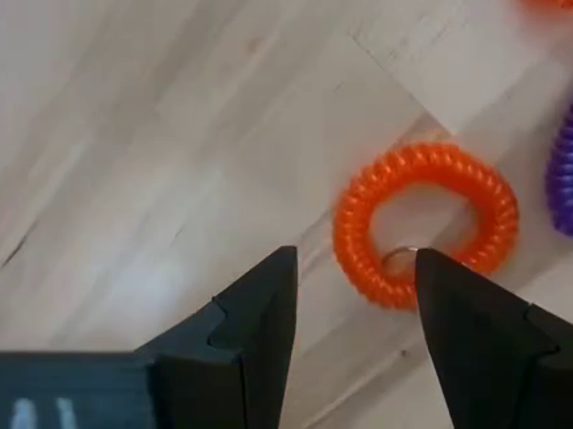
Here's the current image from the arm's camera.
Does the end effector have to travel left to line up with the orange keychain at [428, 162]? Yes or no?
No.
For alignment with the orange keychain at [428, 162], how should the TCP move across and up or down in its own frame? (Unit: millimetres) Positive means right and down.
[19, -23]
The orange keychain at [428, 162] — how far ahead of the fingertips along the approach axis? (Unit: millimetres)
22
